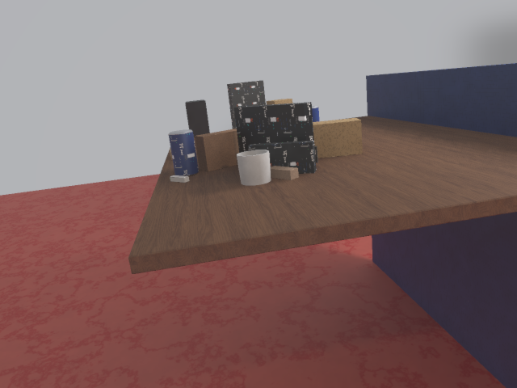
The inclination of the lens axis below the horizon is 15 deg.
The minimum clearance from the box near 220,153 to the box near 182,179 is 10.0 cm.
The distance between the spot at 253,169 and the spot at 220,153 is 26.2 cm.
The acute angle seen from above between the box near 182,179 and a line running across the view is 38 deg.
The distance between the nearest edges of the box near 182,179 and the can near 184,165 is 2.6 cm.
